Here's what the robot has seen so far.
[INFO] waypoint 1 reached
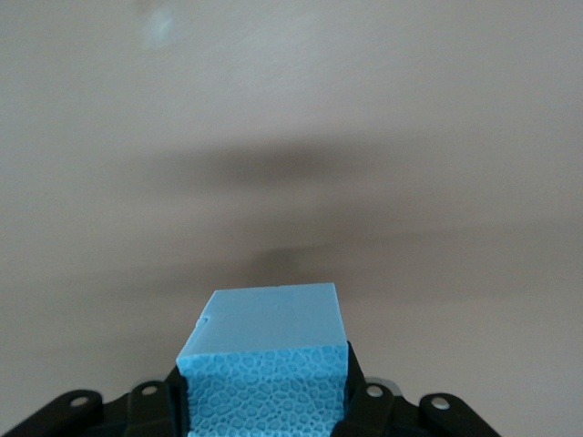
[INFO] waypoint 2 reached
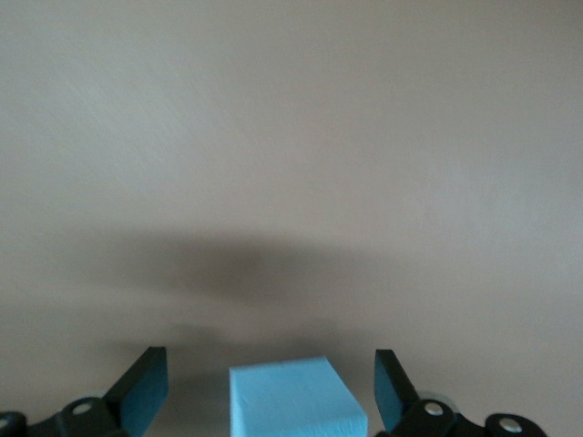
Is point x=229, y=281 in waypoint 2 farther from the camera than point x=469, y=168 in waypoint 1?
Nope
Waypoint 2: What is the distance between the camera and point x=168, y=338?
About 0.185 m
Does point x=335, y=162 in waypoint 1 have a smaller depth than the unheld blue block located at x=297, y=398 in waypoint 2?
Nope
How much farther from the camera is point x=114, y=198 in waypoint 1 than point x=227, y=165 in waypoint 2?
0.058 m
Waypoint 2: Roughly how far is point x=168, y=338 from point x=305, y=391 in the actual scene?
About 0.078 m
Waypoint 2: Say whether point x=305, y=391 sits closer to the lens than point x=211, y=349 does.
Yep
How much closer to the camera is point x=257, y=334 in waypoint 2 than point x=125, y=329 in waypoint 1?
0.083 m
